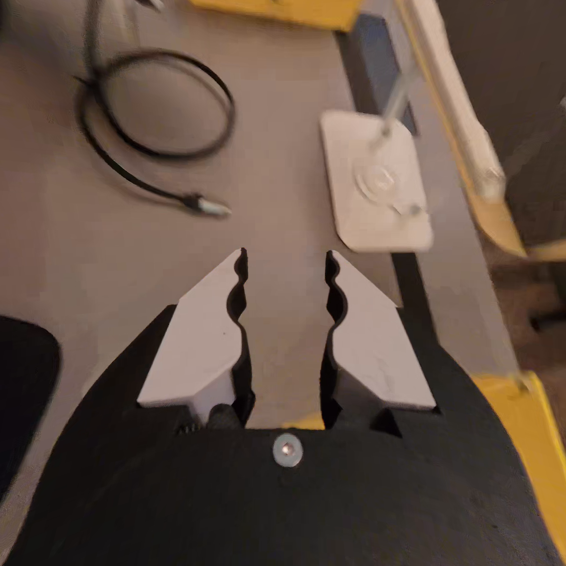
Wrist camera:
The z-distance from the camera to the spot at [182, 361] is 7.2 cm.
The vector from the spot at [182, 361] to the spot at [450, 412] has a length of 7.1 cm.
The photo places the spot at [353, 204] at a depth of 37.3 cm.
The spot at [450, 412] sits 6.0 cm from the camera.
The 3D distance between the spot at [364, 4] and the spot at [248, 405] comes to 71.0 cm.
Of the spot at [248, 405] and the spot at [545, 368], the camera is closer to the spot at [248, 405].
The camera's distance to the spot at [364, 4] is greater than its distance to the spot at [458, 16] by 23.9 cm.
